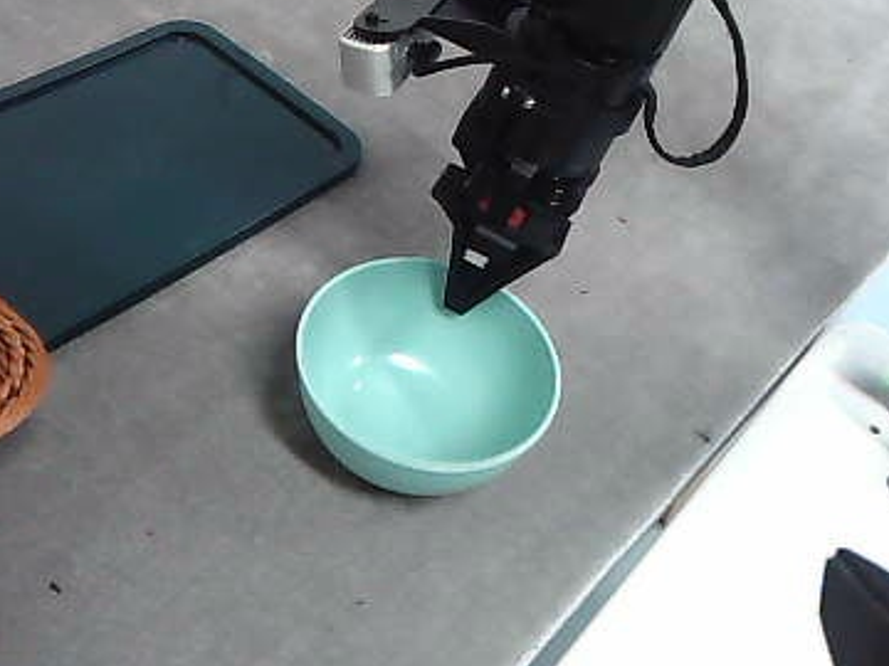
The estimated depth of the bowl from the camera is 54.2 cm.
Measured across, the bowl comes to 12.0 cm.
